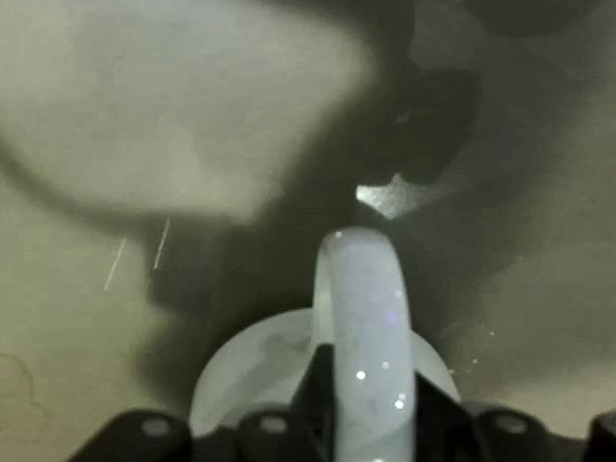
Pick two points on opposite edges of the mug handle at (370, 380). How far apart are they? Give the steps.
Real span ≈ 1.5 cm
Endpoints: (333, 386), (413, 375)
Apparent span = √((413 − 333)² + (386 − 375)²) = 81 px
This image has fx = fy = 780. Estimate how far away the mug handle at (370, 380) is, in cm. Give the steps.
Depth = focal length × real span ÷ apparent span = 780 × 1.5 ÷ 81 = 14.4 cm
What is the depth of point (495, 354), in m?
0.230
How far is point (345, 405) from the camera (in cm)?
14.1
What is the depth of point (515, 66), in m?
0.192
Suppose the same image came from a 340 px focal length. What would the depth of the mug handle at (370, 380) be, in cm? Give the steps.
Depth = focal length × real span ÷ apparent span = 340 × 1.5 ÷ 81 = 6.3 cm
